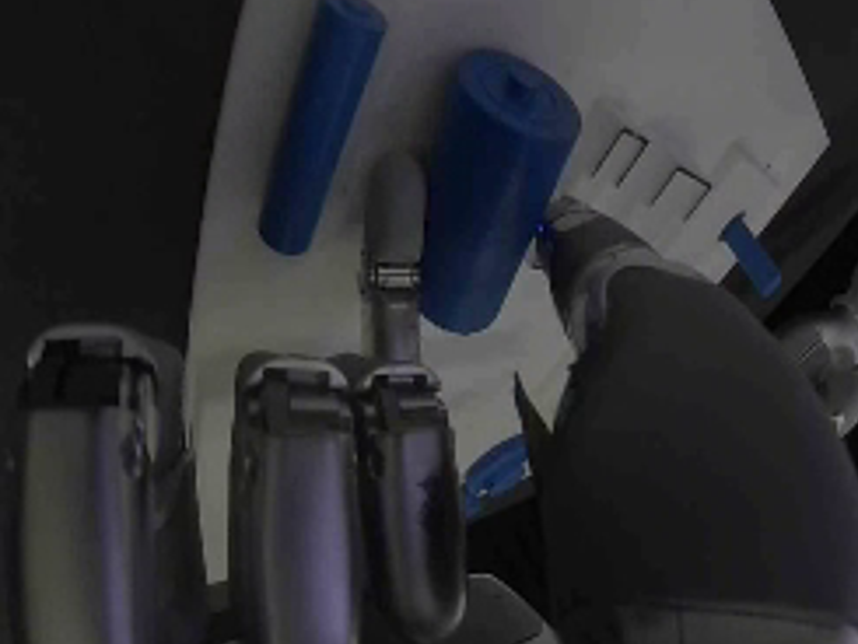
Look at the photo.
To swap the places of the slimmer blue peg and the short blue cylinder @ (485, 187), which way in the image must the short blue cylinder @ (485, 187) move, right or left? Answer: left
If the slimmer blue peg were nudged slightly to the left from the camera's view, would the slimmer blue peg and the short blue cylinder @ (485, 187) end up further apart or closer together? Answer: further apart
